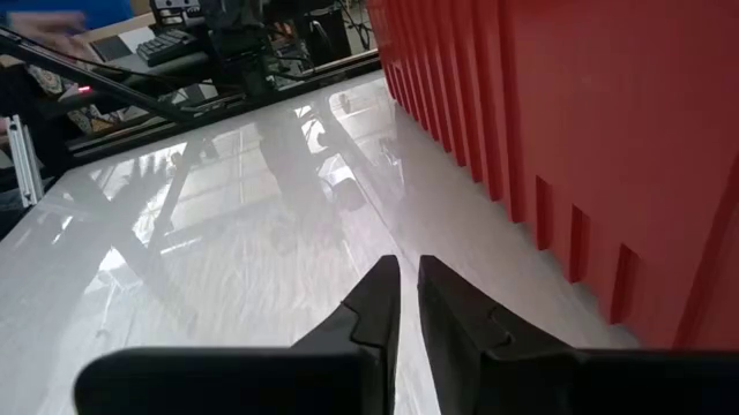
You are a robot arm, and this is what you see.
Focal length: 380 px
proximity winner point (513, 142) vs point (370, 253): point (513, 142)
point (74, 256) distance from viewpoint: 16.2 inches
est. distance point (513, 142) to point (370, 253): 5.4 inches
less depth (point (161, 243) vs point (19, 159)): point (161, 243)
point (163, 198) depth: 18.9 inches
